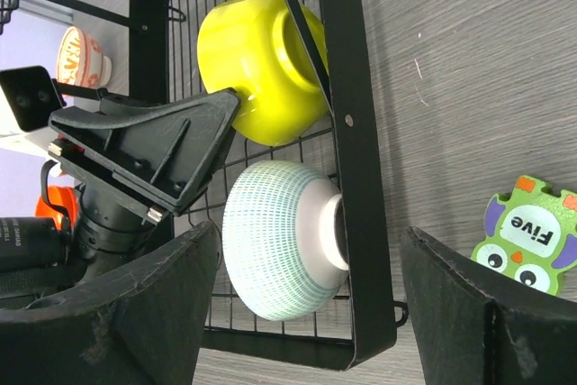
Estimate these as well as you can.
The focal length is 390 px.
Which way is the owl card @ <536, 244> from the gripper, left or right? Answer in a sentence.
Relative to my fingers, the owl card @ <536, 244> is on my right.
How far ahead of your fingertips is the gridded bowl @ <284, 260>, counting only the way the gripper faces? Answer in a sentence.
The forward offset of the gridded bowl @ <284, 260> from the gripper's fingertips along the tool axis is 1.1 inches.
Depth reading at the owl card @ <536, 244>? Answer in a sentence.
The distance between the lens and the owl card @ <536, 244> is 8.2 inches.
